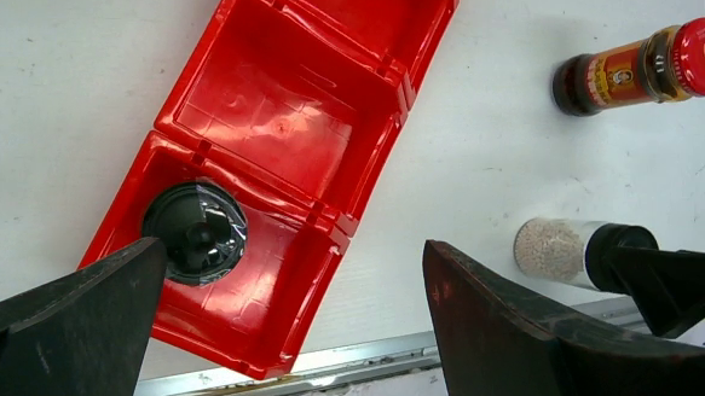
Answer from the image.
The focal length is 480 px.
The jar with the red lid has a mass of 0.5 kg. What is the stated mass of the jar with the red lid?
0.5 kg
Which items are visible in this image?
Red plastic bins, a round black object, a jar with a red lid, a clear container with a black top, and dark gripper fingers are visible.
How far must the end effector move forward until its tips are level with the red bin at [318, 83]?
around 250 millimeters
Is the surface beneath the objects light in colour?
Yes, the surface is light in colour.
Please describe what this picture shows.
The picture shows a pale surface seen from above, with joined red bins, one of which holds a round black object, and two seasoning-style containers lying to the right, while dark gripper parts frame the lower edge.
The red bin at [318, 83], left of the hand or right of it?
right
